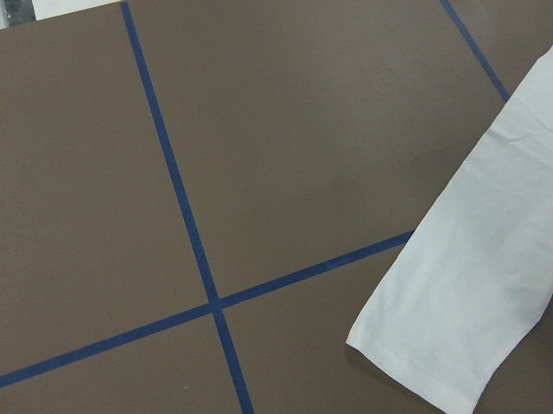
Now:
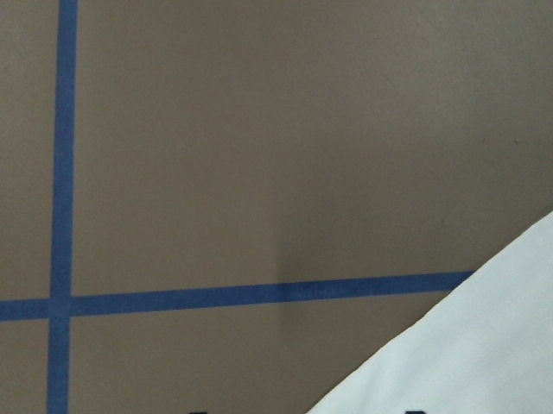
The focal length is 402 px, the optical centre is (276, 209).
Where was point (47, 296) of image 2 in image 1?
[208, 302]
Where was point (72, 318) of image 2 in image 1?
[223, 309]
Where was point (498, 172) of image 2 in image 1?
[411, 176]
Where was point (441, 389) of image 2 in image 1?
[418, 292]
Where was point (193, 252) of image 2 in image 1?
[272, 260]
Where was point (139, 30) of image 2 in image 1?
[210, 161]
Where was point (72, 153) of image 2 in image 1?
[197, 229]
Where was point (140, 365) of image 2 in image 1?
[264, 322]
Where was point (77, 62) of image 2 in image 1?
[185, 185]
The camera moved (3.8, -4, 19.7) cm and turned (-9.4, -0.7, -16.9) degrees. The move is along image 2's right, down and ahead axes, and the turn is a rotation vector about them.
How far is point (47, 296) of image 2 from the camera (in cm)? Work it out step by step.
Match in image 1: (208, 302)
Lens distortion: small
Corrected for the turn = (208, 302) rotated by (9.4, 0.7, 16.9) degrees = (200, 213)
Disparity in x = 200 - 47 = 153 px
Pixels from centre = 200 - 276 = -76 px
Depth = (focal length * move right - pixels from centre * move ahead) / disparity = (402 * 3.8 - (-76) * 19.7) / 153 = (1527.6 - (-1497.2)) / 153 = 3024.8 / 153 = 19.8 cm
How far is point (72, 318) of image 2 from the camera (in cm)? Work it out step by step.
Match in image 1: (223, 309)
Lens distortion: small
Corrected for the turn = (223, 309) rotated by (9.4, 0.7, 16.9) degrees = (213, 224)
Disparity in x = 213 - 72 = 141 px
Pixels from centre = 213 - 276 = -63 px
Depth = (focal length * move right - pixels from centre * move ahead) / disparity = (402 * 3.8 - (-63) * 19.7) / 141 = (1527.6 - (-1241.1)) / 141 = 2768.7 / 141 = 19.6 cm
